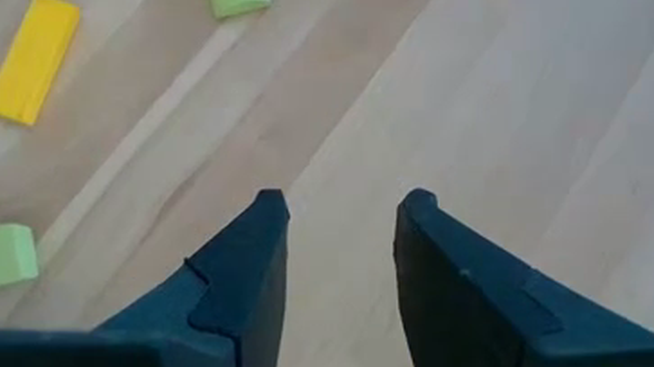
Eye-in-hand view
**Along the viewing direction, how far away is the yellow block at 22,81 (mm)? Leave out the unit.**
333

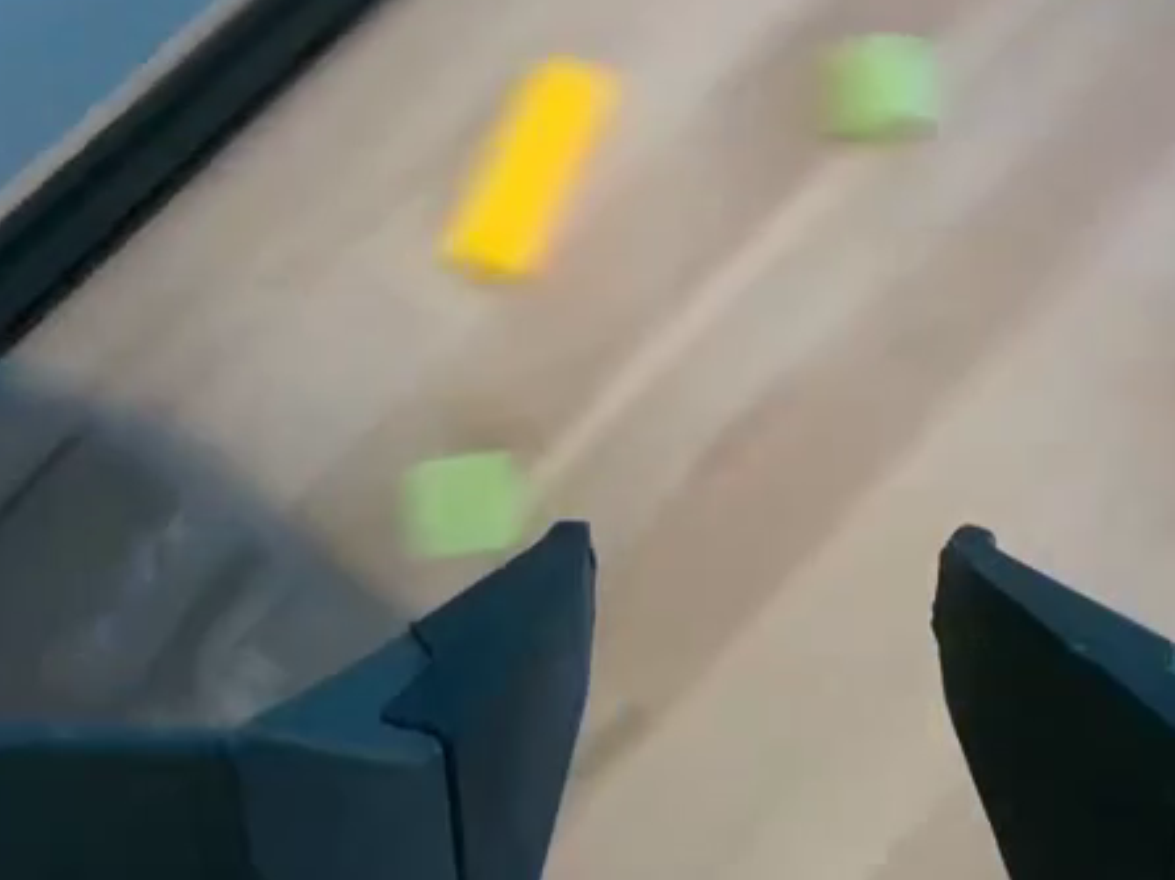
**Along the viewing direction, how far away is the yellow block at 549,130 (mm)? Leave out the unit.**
287

